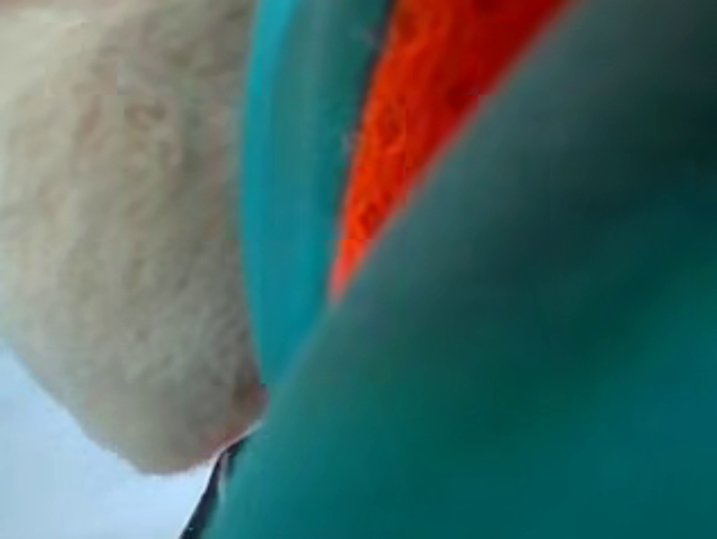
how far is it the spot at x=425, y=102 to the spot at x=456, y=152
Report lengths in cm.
0.4 cm

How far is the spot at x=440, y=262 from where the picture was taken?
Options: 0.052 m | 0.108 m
0.052 m

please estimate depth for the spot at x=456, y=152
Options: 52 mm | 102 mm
52 mm

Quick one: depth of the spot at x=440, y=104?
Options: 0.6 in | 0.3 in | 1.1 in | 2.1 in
2.1 in

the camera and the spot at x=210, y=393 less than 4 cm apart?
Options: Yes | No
No

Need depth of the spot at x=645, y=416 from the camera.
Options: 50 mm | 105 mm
50 mm

